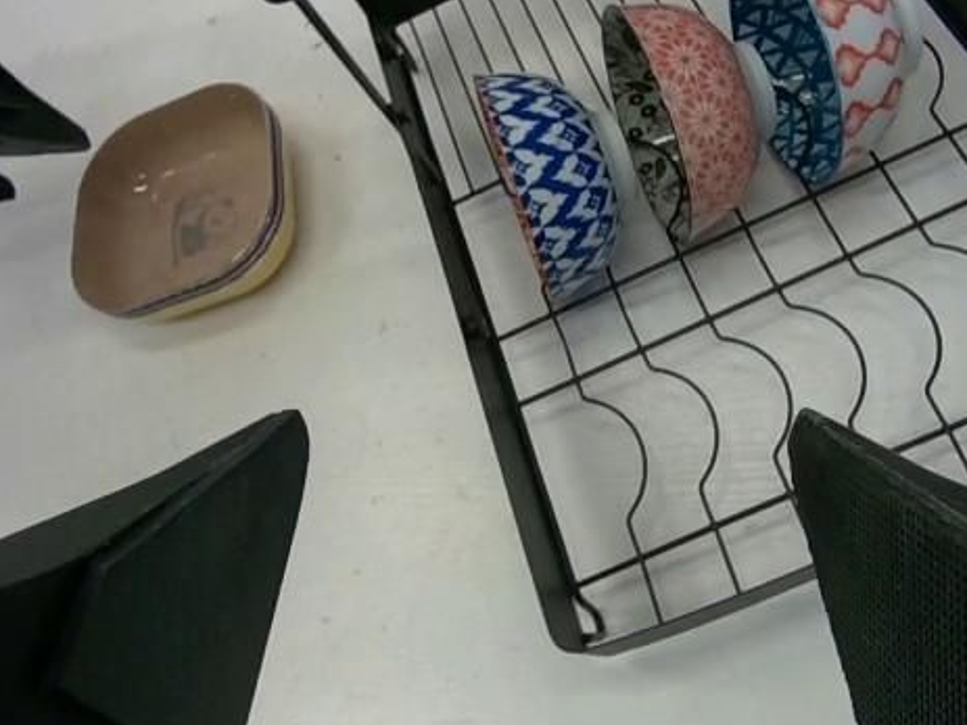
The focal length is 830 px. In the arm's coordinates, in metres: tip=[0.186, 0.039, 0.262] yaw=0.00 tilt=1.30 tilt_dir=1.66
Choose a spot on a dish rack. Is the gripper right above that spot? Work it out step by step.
Dish rack: pixel (485, 381)
Spot straight below the gripper: (711, 559)
Error right in the image: about -0.093 m
Error up in the image: about 0.078 m
Image right, in the arm's axes = (cos(yaw), sin(yaw)) = (cos(0.00), sin(0.00)) = (1.000, 0.000)
Image up, in the arm's axes = (-sin(yaw), cos(yaw)) = (0.000, 1.000)
Move = error right * image right + error up * image up = -0.093 * (1.000, 0.000) + 0.078 * (0.000, 1.000) = (-0.093, 0.078) m
Goal = tip + move = (0.186, 0.039) + (-0.093, 0.078) = (0.093, 0.117) m
Length of the move = sqrt((-0.093)^2 + 0.078^2) = 0.121 m
Lined up (within 0.02 m)? 0.121 >= 0.02, so no
